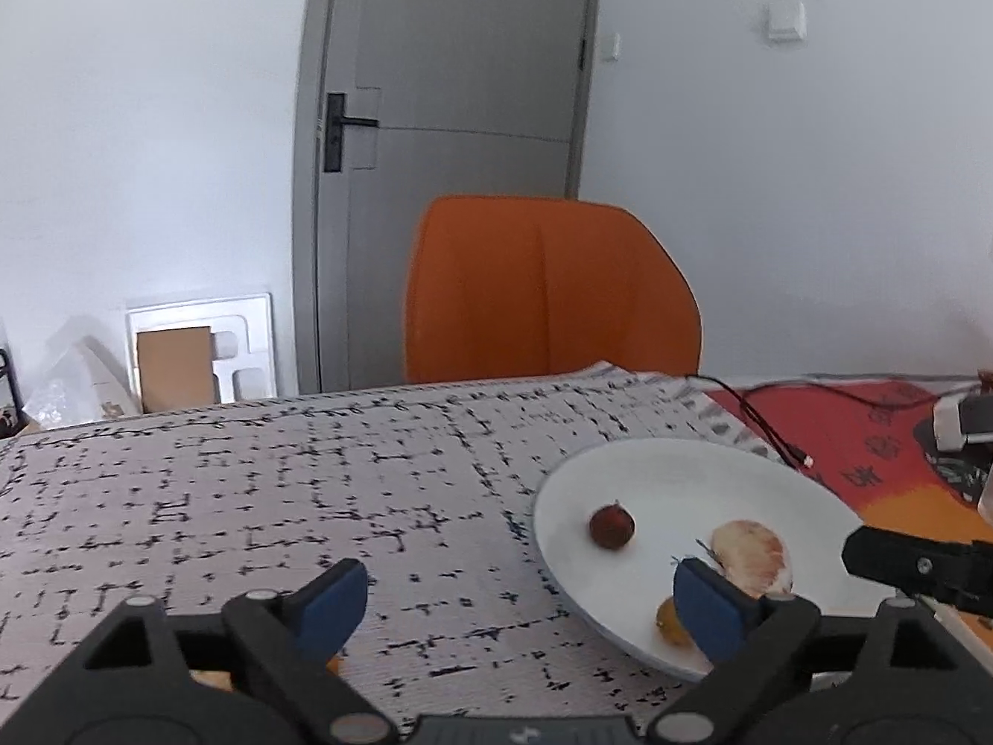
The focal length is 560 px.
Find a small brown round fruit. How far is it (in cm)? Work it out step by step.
Location: (609, 527)
Edges: (597, 510), (625, 545)
Size in the image = √((625 − 597)² + (545 − 510)²) = 45 px
Actual size ≈ 2.5 cm
Distance from the camera = focal length × actual size ÷ size in the image = 560 × 2.5 ÷ 45 = 31.1 cm
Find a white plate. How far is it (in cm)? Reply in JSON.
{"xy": [679, 487], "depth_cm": 34.8}
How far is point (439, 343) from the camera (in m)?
0.651
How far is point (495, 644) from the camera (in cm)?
24.5
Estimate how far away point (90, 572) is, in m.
0.234
